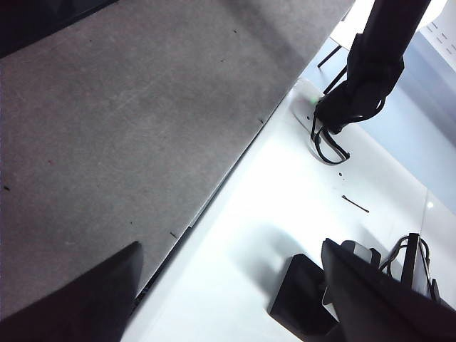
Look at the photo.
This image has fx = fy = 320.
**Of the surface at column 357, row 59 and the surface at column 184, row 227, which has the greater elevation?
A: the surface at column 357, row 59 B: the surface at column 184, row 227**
A

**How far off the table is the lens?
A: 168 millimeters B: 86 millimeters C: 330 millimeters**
C

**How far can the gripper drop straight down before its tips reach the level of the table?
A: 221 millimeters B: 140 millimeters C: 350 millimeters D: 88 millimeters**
A

